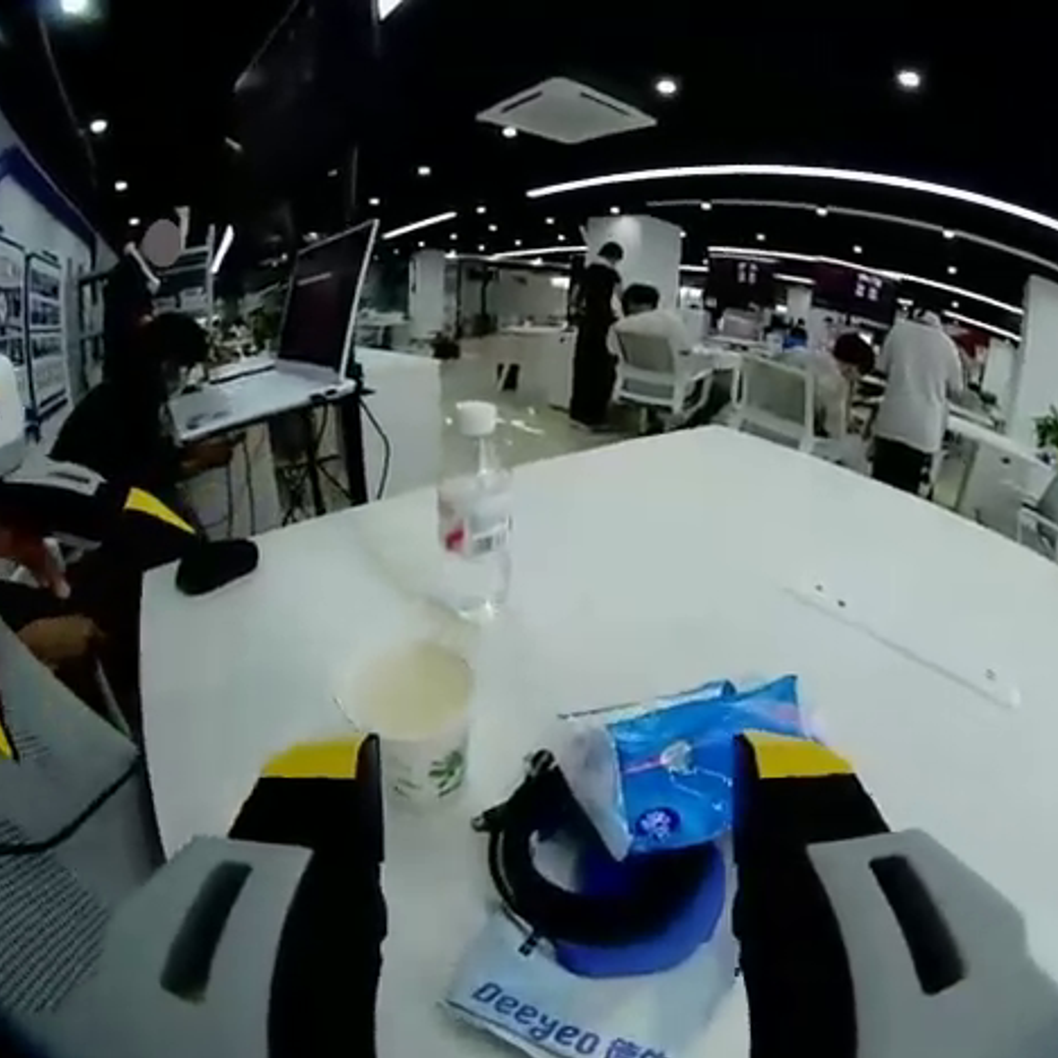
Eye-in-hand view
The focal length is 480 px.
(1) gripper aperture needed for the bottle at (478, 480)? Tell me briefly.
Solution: 54 millimetres or so.
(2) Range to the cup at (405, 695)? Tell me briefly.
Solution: Around 215 millimetres.
